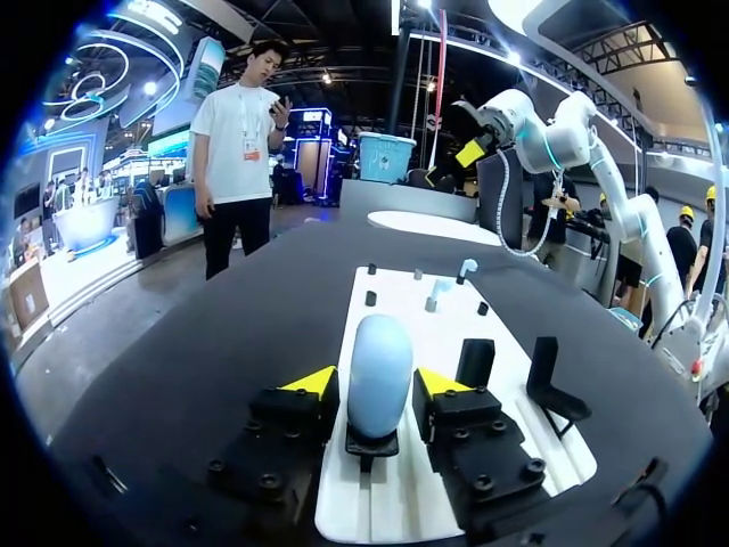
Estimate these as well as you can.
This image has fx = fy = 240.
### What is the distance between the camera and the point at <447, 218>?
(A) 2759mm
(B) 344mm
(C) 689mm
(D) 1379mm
(D) 1379mm

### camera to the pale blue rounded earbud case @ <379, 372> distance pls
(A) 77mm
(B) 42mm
(A) 77mm

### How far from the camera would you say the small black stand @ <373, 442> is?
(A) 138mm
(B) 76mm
(B) 76mm

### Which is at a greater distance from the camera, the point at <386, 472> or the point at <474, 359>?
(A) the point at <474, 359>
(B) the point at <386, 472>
(A) the point at <474, 359>

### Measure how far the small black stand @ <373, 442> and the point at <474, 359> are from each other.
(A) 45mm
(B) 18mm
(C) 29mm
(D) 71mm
(D) 71mm

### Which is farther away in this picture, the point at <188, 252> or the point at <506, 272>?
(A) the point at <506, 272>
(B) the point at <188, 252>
(B) the point at <188, 252>

